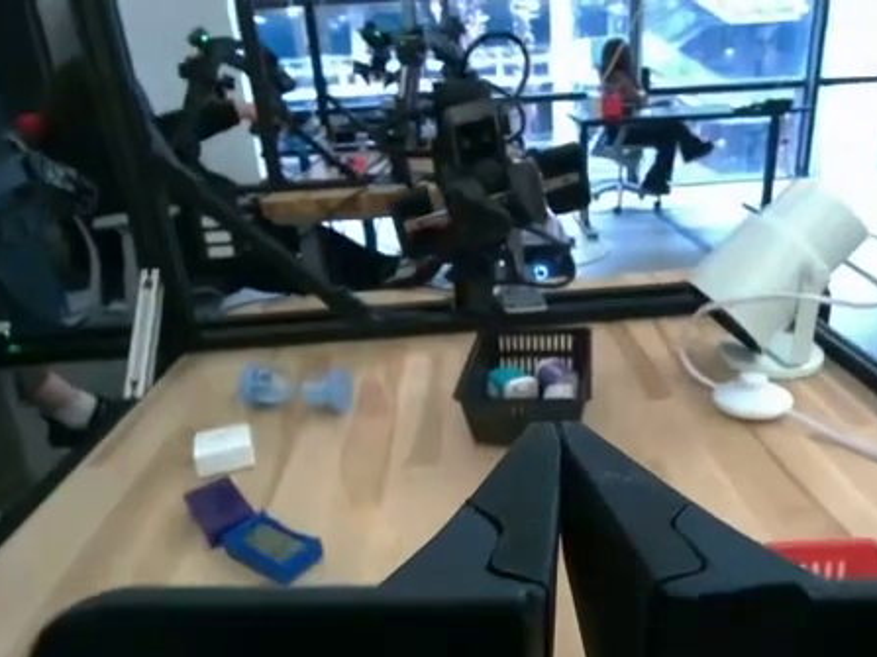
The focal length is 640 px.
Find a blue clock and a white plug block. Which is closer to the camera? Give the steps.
Blue clock: at (263, 546), depth ≈ 42.5 cm
White plug block: at (220, 444), depth ≈ 52.5 cm
Comparison: 42.5 < 52.5
Closer: blue clock
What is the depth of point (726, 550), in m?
0.06
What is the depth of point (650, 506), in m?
0.07
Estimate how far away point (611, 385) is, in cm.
63.5
